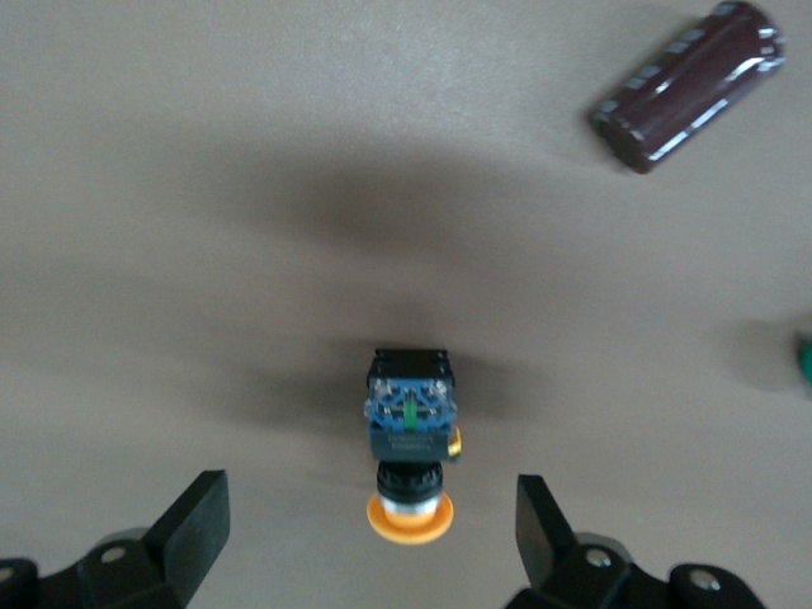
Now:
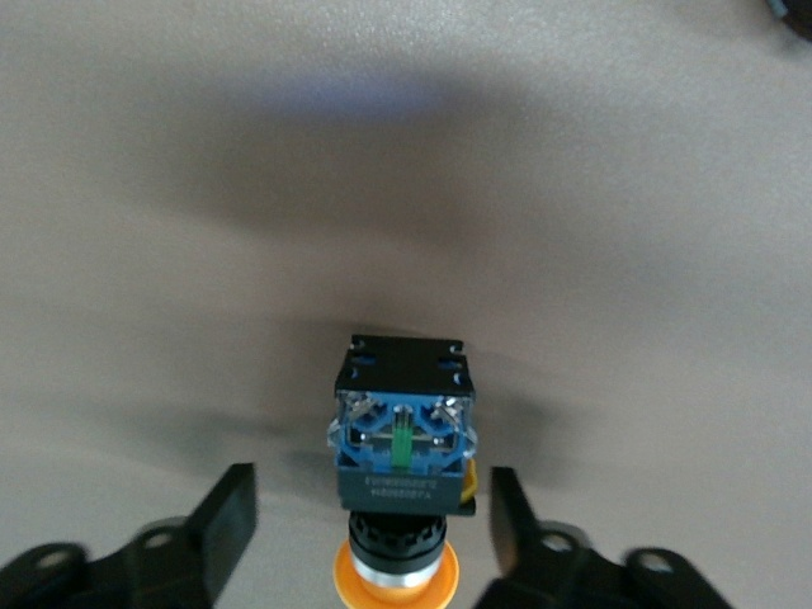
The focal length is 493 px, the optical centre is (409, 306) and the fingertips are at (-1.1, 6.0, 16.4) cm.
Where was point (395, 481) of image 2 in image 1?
[407, 438]
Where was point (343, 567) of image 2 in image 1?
[373, 504]
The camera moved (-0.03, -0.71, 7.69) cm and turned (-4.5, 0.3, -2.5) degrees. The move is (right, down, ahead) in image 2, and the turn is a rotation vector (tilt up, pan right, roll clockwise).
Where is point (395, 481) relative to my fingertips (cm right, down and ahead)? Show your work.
Same point in image 1: (407, 438)
Lens distortion: small
With the camera's turn undone = (407, 438) rotated by (4.5, -0.3, 2.5) degrees = (400, 397)
Disparity in y = 397 - 481 = -84 px
Pixels from centre = 397 - 306 = 91 px
Depth = (focal length * move down - pixels from centre * move ahead) / disparity = (493 * (-0.71) - 91 * 7.69) / (-84) = (-350.03 - 699.79) / (-84) = -1049.82 / (-84) = 12.5 cm
Right of the camera = (x - centre x) * depth / focal length = (395 - 409) * 12.5 / 493 = -0.4 cm
Down from the camera = (y - centre y) * depth / focal length = (481 - 306) * 12.5 / 493 = 4.4 cm
Offset = (right, down, depth) - fingertips = (-0.4, 4.4, 12.5) - (-1.1, 6.0, 16.4) = (0.7, -1.6, -3.9) cm
Would the fingertips close on that exact spot? no
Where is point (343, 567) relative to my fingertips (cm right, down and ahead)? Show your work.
Same point in image 1: (373, 504)
Lens distortion: small
With the camera's turn undone = (373, 504) rotated by (4.5, -0.3, 2.5) degrees = (364, 459)
Disparity in y = 459 - 567 = -108 px
Pixels from centre = 459 - 306 = 153 px
Depth = (focal length * move down - pixels from centre * move ahead) / disparity = (493 * (-0.71) - 153 * 7.69) / (-108) = (-350.03 - 1176.57) / (-108) = -1526.6 / (-108) = 14.1 cm
Right of the camera = (x - centre x) * depth / focal length = (343 - 409) * 14.1 / 493 = -1.9 cm
Down from the camera = (y - centre y) * depth / focal length = (567 - 306) * 14.1 / 493 = 7.5 cm
Offset = (right, down, depth) - fingertips = (-1.9, 7.5, 14.1) - (-1.1, 6.0, 16.4) = (-0.8, 1.5, -2.3) cm
Would the fingertips close on that exact spot? maybe
